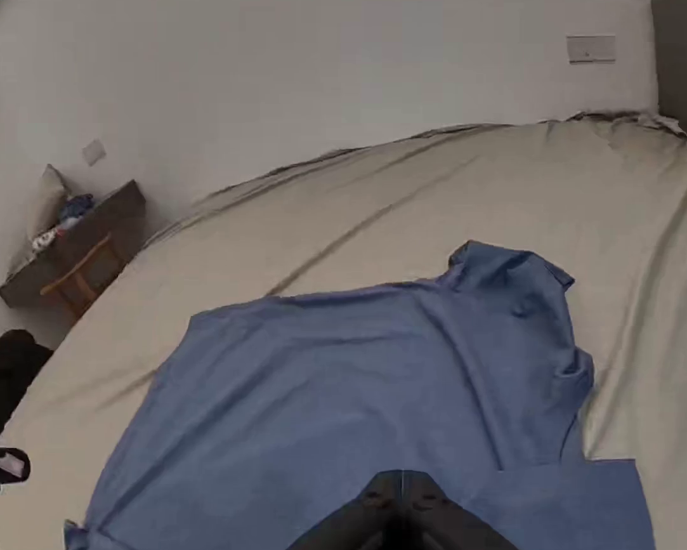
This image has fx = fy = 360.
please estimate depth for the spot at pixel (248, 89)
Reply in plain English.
The distance from the camera to the spot at pixel (248, 89) comes out to 1.27 metres.
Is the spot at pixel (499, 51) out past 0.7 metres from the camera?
Yes.
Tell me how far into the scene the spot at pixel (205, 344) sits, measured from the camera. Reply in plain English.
The range from the camera to the spot at pixel (205, 344) is 0.57 metres.
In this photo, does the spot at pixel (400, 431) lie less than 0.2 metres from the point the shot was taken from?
No.
